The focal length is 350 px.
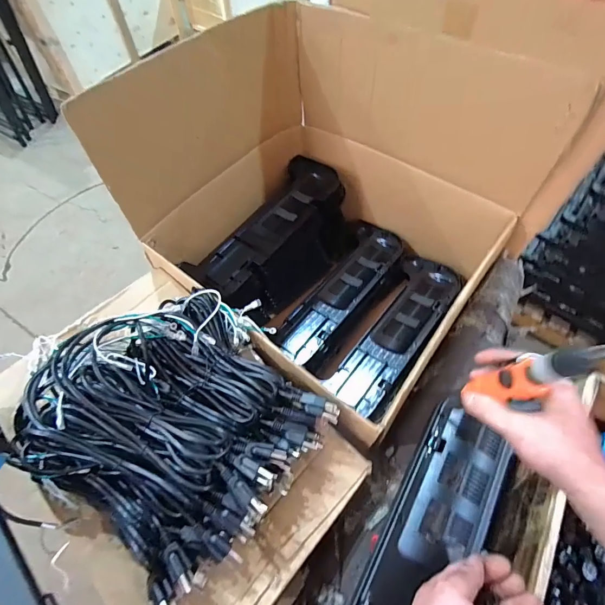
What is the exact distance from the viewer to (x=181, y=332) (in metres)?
0.56

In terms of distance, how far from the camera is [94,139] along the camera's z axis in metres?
0.54

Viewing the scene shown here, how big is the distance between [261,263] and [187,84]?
1.198 feet

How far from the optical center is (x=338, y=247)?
1007mm

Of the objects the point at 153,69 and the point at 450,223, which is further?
the point at 450,223

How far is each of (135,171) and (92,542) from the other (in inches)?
22.74

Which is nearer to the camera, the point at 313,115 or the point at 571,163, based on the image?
the point at 571,163

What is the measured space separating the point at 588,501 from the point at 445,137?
699mm

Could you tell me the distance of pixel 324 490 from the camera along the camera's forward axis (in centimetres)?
50.6

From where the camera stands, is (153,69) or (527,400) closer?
(527,400)

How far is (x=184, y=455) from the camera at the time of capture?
0.46 metres

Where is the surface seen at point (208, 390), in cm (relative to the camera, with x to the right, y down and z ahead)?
(-14.1, 13.3, 53.6)

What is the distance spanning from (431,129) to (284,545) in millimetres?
818

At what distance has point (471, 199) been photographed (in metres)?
0.80

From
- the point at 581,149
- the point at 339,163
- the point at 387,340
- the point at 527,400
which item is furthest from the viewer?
the point at 339,163

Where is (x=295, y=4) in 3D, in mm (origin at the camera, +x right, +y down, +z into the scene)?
(-14, -575, 683)

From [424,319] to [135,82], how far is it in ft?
2.36

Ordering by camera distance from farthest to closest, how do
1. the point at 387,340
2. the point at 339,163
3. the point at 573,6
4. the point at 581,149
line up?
the point at 339,163, the point at 387,340, the point at 581,149, the point at 573,6

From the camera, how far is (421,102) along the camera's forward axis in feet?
2.43

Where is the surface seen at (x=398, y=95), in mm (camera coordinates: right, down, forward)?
(203, -438, 752)

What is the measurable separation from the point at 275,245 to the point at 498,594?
687mm

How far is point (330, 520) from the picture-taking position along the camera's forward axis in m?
0.48

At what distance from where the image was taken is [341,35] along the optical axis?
0.70m
